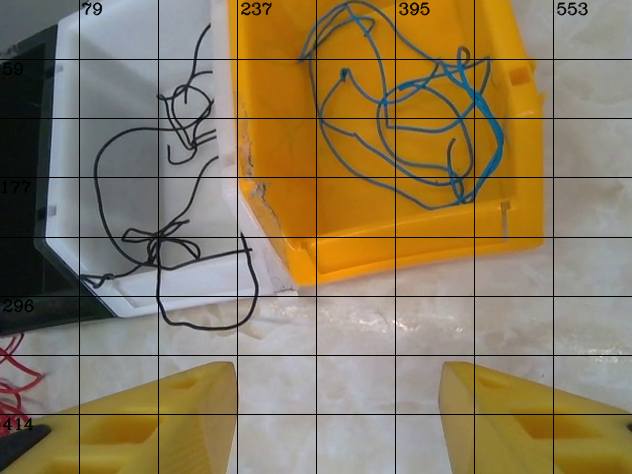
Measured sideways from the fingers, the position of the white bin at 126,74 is 14.3cm to the left.
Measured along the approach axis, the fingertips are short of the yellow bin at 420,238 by 9.8cm.
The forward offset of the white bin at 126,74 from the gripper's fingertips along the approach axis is 22.8cm.
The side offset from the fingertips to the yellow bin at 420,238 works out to 3.8cm to the right.
